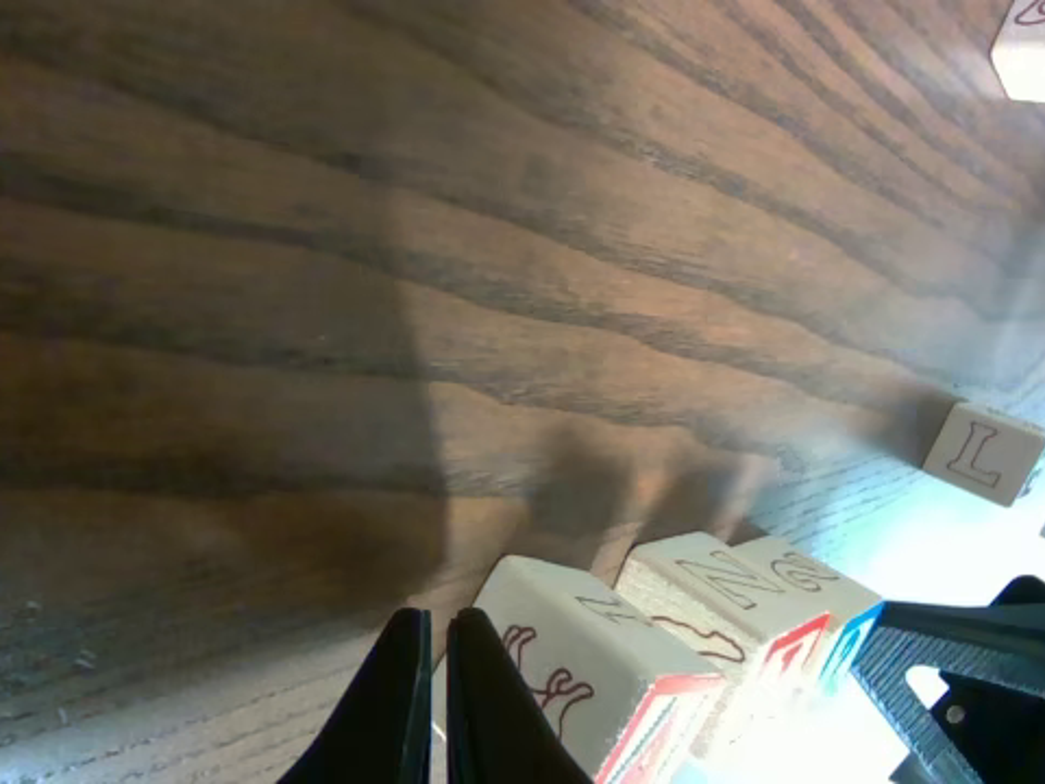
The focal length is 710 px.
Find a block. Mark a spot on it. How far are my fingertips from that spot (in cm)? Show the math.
Where the fingertips would meet: at (426, 643), depth ~ 9.5 cm
Block: at (991, 447), depth ~ 25.4 cm
Forward = object depth - fingertip depth = 25.4 - 9.5 = 15.9 cm
Right of the fingertips ~ 20.4 cm
Down from the fingertips ~ -1.4 cm
Total distance = sqrt(forward**2 + right**2 + down**2) = sqrt(15.9**2 + 20.4**2 + (-1.4)**2) = 25.9 cm
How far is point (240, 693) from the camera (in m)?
0.09
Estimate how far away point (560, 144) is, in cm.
8.4
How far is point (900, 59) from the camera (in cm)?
12.9
